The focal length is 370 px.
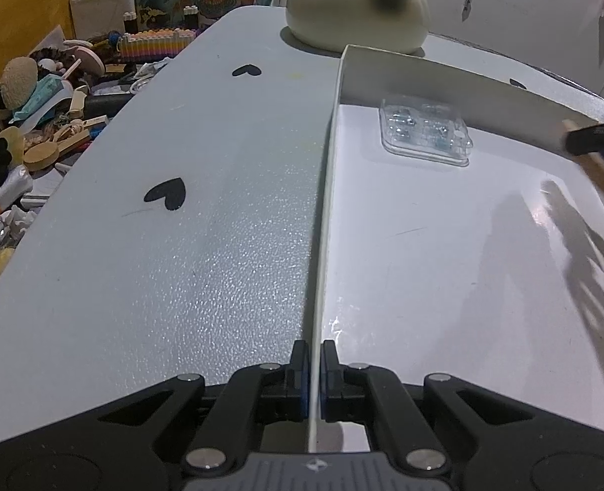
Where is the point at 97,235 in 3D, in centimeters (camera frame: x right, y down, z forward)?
(-12.5, -0.8, 20.3)

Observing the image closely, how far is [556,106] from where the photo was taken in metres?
0.276

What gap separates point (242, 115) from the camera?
28.7 centimetres

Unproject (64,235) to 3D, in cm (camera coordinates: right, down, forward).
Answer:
(-15.1, -0.8, 20.1)

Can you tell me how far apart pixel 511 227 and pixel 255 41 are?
0.345 meters

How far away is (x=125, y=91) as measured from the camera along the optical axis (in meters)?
0.670

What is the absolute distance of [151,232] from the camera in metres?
0.206

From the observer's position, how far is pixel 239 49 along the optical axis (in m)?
0.375

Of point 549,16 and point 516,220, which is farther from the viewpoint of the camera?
point 549,16

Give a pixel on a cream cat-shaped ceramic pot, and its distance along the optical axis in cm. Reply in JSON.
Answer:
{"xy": [359, 6], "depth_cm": 33.4}

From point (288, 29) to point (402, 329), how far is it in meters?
0.415

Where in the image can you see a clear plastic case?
[426,133]

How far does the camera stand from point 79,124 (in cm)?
56.6

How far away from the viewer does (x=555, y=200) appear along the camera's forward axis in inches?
10.10

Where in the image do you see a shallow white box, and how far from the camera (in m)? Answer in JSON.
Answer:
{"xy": [466, 83], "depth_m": 0.283}

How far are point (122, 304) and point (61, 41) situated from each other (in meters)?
0.981

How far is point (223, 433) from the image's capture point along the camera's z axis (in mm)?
67

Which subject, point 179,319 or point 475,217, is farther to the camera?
point 475,217

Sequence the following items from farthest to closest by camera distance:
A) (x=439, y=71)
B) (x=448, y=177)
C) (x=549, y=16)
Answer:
(x=549, y=16), (x=439, y=71), (x=448, y=177)

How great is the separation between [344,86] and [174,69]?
17.9 centimetres
